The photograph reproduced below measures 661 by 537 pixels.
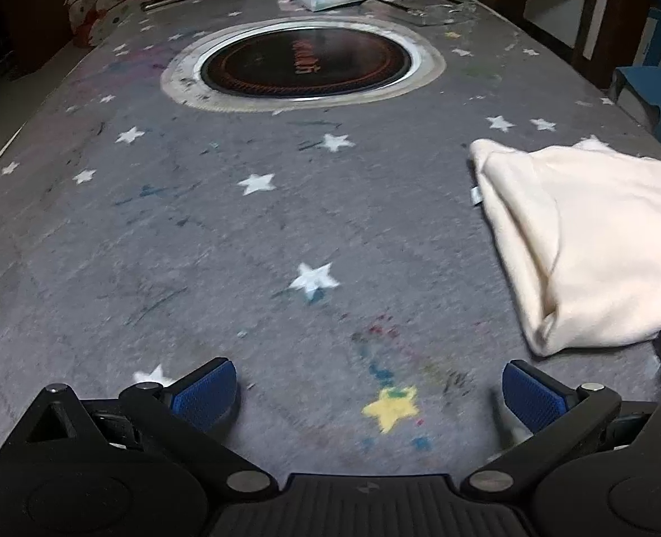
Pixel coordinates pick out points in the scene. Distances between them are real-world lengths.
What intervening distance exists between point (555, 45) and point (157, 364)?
9.802 ft

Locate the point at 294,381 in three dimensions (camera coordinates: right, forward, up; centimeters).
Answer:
(-1.6, 17.5, -4.8)

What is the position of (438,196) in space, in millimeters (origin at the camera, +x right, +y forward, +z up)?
(68, 253, 46)

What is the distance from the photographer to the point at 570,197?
217 mm

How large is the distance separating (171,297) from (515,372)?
166 millimetres

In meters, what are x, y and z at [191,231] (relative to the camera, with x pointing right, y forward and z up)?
(-0.083, 0.238, 0.022)

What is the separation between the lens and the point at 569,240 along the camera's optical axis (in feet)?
0.629

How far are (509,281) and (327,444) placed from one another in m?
0.126

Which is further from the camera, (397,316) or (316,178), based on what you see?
(316,178)

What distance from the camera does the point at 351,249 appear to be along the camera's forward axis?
22.4 centimetres

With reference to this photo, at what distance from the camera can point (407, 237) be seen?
0.229 meters

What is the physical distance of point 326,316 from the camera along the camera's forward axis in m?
0.196

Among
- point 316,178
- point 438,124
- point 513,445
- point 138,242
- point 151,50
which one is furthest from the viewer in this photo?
point 151,50

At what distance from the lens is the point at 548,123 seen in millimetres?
322

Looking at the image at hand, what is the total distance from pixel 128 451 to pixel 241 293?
0.467 ft

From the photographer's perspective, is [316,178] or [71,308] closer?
[71,308]

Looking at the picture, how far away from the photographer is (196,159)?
0.942 ft

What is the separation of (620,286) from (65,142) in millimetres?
451

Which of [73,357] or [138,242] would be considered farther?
[138,242]

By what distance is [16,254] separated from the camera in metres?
0.232

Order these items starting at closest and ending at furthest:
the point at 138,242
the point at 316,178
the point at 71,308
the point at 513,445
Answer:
1. the point at 513,445
2. the point at 71,308
3. the point at 138,242
4. the point at 316,178

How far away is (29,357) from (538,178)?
31.6 centimetres

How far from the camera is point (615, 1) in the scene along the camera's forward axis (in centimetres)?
153.7
